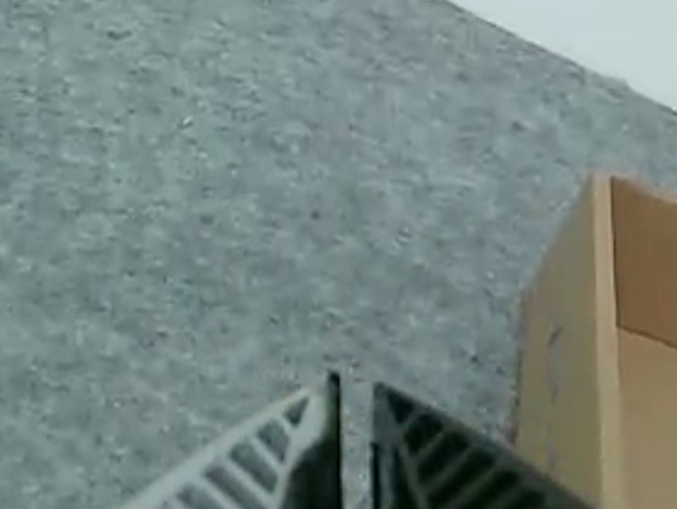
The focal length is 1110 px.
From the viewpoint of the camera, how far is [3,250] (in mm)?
337

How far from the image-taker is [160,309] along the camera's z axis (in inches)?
13.40

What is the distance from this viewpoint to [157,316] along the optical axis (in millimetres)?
339

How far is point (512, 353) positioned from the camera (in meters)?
0.382

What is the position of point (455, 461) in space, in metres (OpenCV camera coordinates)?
(0.012, 0.022, 0.117)

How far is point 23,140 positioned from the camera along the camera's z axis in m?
0.367

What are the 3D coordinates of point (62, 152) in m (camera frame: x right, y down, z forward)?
(-0.089, -0.033, 0.369)

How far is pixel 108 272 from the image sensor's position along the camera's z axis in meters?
0.343

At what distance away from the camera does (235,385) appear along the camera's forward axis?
33.2cm

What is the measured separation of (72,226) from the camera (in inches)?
13.80

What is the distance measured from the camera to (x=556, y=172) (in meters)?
0.460
